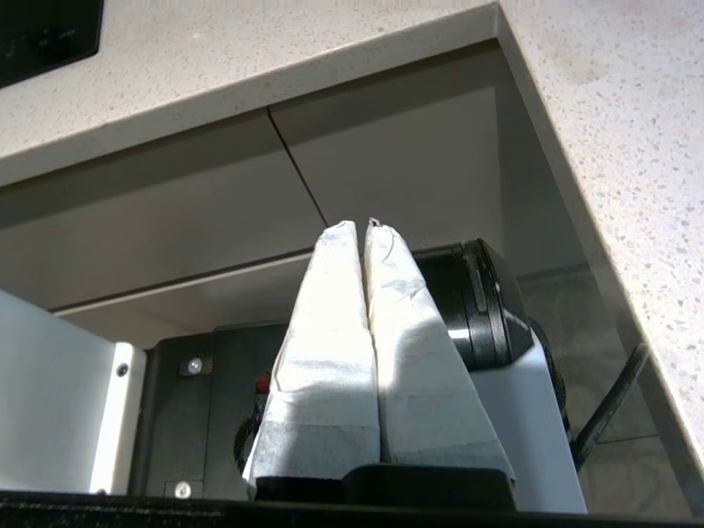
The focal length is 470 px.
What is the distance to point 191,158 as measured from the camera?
0.525m

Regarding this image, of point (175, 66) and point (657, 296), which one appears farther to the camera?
point (175, 66)

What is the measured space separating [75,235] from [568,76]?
60.8 centimetres

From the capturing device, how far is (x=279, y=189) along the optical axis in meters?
0.613

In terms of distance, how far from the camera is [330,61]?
1.394 feet

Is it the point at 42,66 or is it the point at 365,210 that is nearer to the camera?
the point at 42,66

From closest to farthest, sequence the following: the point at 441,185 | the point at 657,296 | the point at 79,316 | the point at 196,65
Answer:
the point at 657,296
the point at 196,65
the point at 441,185
the point at 79,316

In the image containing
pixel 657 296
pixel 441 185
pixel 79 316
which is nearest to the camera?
pixel 657 296

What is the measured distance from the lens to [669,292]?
0.956 feet

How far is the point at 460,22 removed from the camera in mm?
414

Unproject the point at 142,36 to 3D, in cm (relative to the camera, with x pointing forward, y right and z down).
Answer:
(48.7, -22.5, -24.4)

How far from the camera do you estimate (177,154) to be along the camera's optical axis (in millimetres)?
516

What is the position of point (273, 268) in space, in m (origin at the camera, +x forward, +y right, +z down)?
(0.810, -0.138, 0.007)

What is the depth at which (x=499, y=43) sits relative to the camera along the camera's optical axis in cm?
44.1

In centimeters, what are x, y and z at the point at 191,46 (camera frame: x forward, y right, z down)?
(46.2, -16.3, -21.9)

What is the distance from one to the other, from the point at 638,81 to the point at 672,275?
5.86 inches

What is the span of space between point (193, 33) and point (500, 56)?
0.994 ft

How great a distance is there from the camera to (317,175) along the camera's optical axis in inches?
23.51

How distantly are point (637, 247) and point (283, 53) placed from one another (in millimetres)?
325

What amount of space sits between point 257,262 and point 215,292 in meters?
0.127

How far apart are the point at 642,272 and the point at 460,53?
0.260m

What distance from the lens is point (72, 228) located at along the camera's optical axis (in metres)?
0.603

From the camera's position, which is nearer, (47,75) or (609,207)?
(609,207)
